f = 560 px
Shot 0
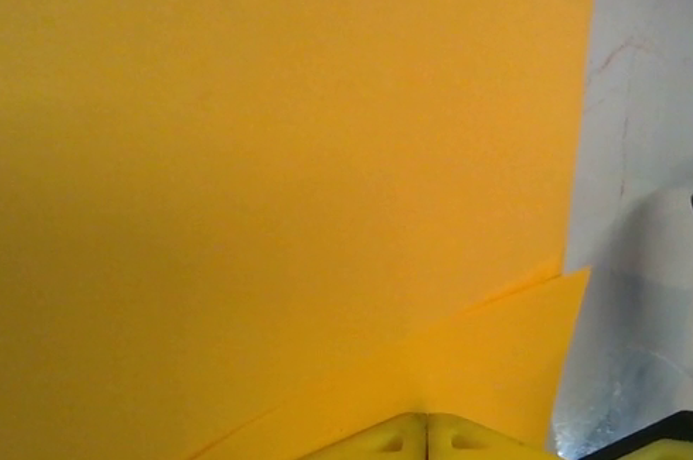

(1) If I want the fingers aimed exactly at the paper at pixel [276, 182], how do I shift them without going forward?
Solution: 0.7 inches left, then 2.0 inches up
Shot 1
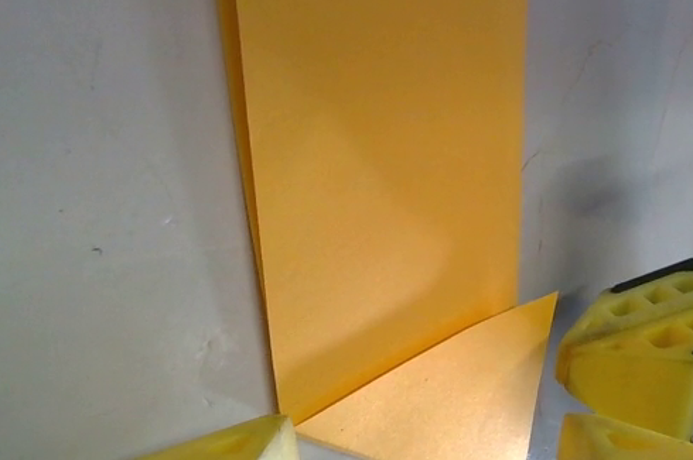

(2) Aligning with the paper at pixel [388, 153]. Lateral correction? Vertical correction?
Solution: 0.3 inches left, then 1.3 inches up
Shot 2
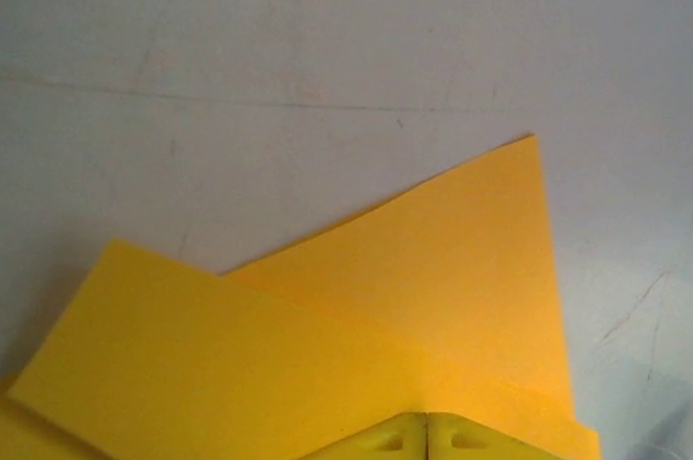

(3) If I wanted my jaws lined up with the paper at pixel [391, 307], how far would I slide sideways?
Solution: 0.2 inches left
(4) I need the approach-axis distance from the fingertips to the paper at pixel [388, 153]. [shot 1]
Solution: 2.2 inches
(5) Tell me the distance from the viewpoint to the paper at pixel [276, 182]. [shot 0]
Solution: 2.5 inches
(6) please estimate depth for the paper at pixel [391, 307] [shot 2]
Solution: 3.3 inches
